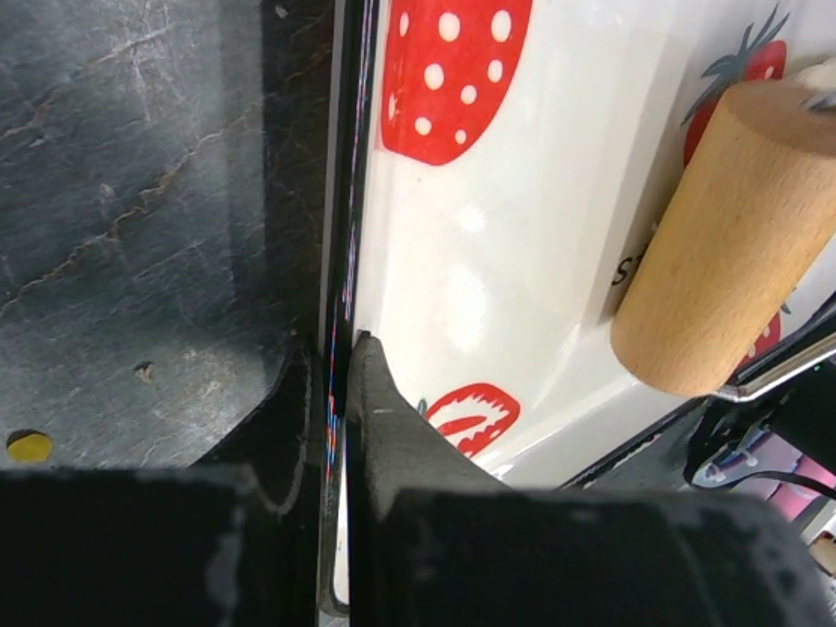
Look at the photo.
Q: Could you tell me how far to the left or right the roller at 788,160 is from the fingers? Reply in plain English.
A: The side-to-side move that centers the gripper on the roller at 788,160 is 11.3 centimetres to the right.
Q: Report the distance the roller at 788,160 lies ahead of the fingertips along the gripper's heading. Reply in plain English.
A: The forward offset of the roller at 788,160 from the gripper's fingertips along the gripper's axis is 4.3 centimetres.
